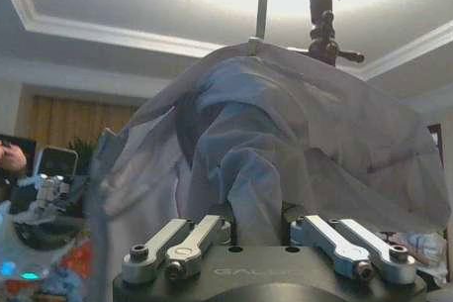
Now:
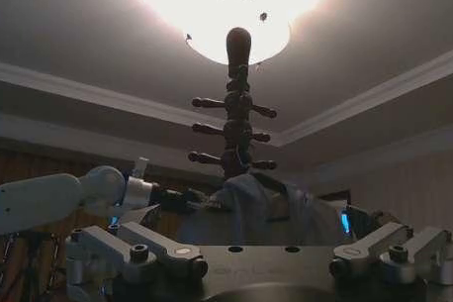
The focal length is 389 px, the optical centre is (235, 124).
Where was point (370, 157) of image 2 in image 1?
out of view
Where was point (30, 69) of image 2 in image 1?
[112, 26]
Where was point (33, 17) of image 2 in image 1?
out of view
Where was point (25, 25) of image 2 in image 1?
out of view
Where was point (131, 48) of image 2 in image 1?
out of view
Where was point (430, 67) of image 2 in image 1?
out of view
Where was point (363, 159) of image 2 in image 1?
out of view
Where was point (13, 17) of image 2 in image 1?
out of view
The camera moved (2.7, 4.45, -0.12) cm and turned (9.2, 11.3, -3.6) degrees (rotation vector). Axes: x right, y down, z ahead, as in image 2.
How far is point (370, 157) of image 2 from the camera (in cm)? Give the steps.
Match in image 1: out of view, so can't triangulate
Depth by eye ~ 466.7 cm
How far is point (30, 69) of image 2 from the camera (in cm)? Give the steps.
Match in image 1: (112, 26)
Lens distortion: small
Corrected for the turn = (112, 26) rotated by (-9.2, -11.3, 3.6) degrees = (31, 75)
Parallax in y = 75 - 69 = 6 px, too small to triangulate
Depth by eye ~ 331.3 cm
